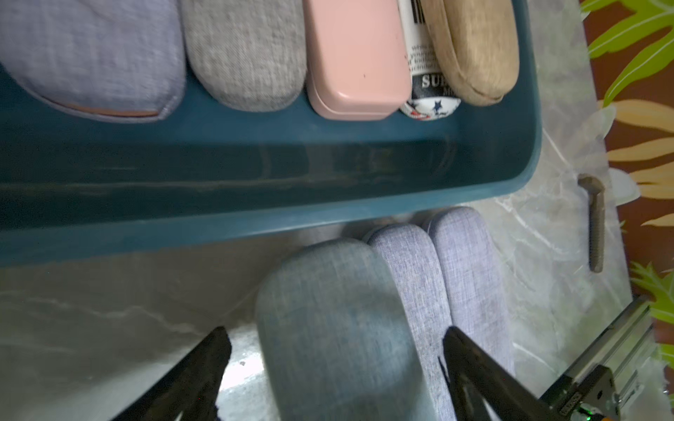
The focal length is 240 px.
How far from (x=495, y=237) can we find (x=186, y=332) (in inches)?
10.87

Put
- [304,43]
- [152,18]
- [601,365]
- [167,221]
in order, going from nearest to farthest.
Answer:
[167,221] < [152,18] < [304,43] < [601,365]

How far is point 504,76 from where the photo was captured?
5.63 inches

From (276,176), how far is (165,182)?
0.06 meters

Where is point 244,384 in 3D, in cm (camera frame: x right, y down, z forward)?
(-5.2, 9.6, 13.6)

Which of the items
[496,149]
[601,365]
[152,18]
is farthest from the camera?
[601,365]

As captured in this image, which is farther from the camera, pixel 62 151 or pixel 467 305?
pixel 467 305

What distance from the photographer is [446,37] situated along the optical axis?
14.1cm

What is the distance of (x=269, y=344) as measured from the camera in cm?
8.8

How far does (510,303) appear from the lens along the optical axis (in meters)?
0.25

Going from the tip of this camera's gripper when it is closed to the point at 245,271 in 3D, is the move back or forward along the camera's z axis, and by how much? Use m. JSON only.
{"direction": "forward", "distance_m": 0.046}

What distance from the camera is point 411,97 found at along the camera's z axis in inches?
6.82

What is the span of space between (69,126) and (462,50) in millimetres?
204

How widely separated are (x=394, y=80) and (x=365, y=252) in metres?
0.11

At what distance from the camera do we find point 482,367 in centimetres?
7.2

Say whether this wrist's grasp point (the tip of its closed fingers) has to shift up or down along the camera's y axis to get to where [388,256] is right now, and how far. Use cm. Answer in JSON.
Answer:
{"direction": "up", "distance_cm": 2.2}

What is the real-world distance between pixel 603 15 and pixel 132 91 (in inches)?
26.88

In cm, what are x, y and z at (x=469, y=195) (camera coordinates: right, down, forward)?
(6.9, -0.6, 12.2)

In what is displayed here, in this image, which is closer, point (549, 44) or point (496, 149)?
point (496, 149)

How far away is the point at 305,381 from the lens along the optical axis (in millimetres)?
83

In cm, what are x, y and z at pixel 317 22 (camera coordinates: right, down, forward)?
(-1.0, -9.8, 13.3)

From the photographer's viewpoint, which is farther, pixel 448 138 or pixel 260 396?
pixel 448 138

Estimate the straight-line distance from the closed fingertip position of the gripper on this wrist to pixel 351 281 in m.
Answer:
0.03

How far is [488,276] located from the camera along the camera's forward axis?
179 mm

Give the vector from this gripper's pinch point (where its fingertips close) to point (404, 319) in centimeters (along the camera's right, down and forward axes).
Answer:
(2.8, -0.8, 0.1)

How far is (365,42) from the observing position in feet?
0.48

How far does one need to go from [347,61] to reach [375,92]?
2.4 centimetres
